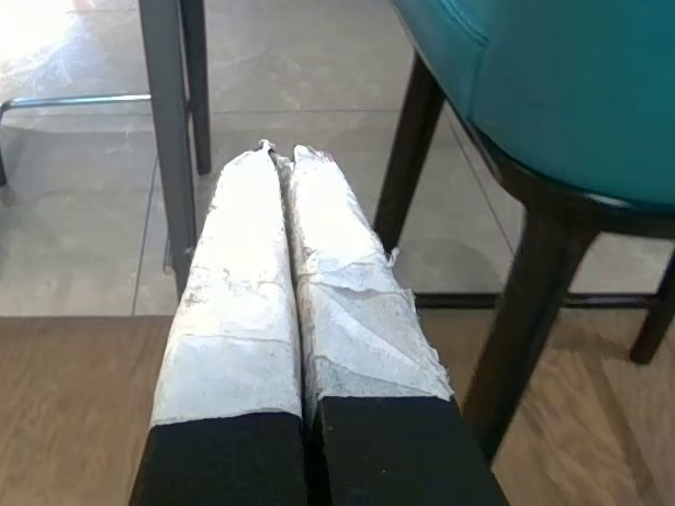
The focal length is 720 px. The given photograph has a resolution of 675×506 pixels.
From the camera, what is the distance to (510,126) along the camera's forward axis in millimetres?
412

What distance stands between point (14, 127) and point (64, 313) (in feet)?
1.98

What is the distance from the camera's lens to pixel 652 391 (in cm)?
105.0

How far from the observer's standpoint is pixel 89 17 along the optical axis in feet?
6.25

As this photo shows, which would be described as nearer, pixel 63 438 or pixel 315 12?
pixel 63 438

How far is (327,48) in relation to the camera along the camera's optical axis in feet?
5.97

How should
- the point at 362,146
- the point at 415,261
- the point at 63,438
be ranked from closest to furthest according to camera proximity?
1. the point at 63,438
2. the point at 415,261
3. the point at 362,146

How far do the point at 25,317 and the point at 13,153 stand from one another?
0.49m

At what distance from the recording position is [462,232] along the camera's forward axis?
4.198 feet

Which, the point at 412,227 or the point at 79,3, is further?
the point at 79,3

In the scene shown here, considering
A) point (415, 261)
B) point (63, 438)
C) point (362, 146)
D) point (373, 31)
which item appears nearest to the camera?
point (63, 438)

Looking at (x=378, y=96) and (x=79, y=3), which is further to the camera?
(x=79, y=3)

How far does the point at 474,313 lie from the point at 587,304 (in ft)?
0.64

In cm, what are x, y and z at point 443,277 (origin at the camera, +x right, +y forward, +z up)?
(16.4, 119.3, -3.6)

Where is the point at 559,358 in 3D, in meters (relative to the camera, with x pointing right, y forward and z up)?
(0.305, 1.079, -0.146)

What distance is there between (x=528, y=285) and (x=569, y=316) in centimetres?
68.4

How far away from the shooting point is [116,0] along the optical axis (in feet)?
6.58

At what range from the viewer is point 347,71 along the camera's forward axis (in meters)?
1.73

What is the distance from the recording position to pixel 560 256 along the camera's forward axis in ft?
1.56

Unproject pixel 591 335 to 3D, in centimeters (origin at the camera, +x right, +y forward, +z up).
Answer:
(36.0, 111.7, -11.7)

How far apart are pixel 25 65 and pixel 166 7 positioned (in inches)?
44.94

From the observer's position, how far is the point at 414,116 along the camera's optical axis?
0.73 m

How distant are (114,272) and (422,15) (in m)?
0.76
